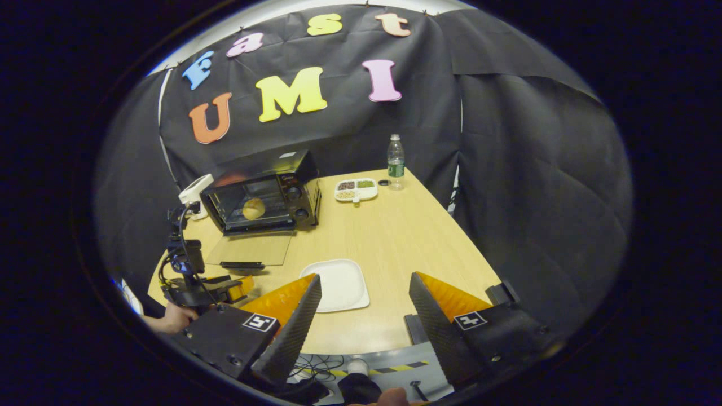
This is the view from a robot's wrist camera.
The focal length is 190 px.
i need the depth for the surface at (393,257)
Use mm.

398

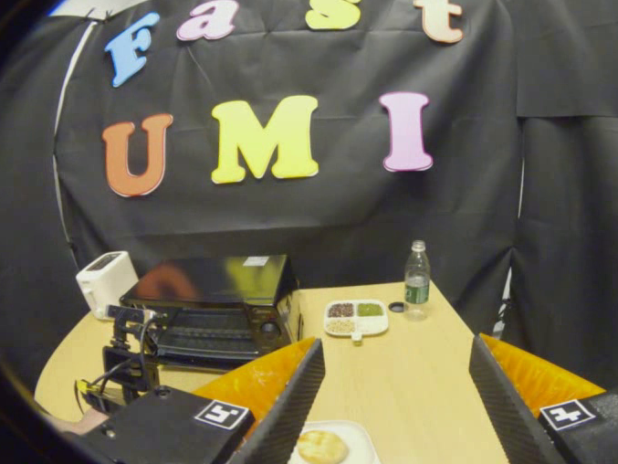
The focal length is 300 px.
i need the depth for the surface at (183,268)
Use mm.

657

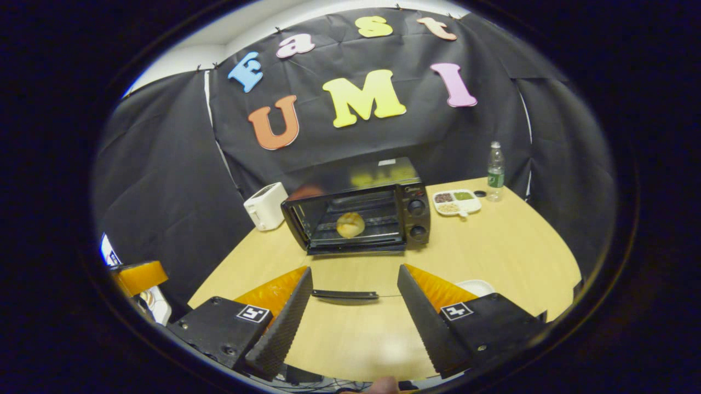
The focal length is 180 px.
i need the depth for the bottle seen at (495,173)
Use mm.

422

